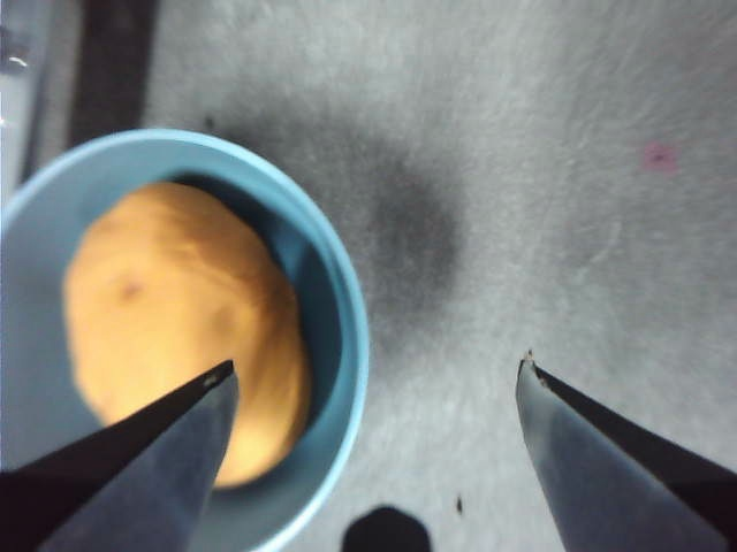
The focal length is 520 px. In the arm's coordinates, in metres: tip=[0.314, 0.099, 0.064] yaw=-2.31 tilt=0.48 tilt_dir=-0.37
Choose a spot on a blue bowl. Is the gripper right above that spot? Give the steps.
Blue bowl: pixel (255, 516)
Going straight down, the gripper lands at: (403, 357)
Offset right in the image ≈ -0.037 m
Offset up in the image ≈ -0.044 m
Image right, in the arm's axes = (cos(yaw), sin(yaw)) = (cos(-2.31), sin(-2.31)) = (-0.674, -0.739)
Image up, in the arm's axes = (-sin(yaw), cos(yaw)) = (0.739, -0.674)
Move = offset right × image right + offset up × image up = -0.037 × (-0.674, -0.739) + (-0.044) × (0.739, -0.674) = (-0.008, 0.057) m
Goal = tip + move = (0.314, 0.099) + (-0.008, 0.057) = (0.306, 0.156) m
Length of the move = √((-0.008)² + 0.057²) = 0.058 m
Lined up (within 0.02 m)? 0.058 ≥ 0.02, so no
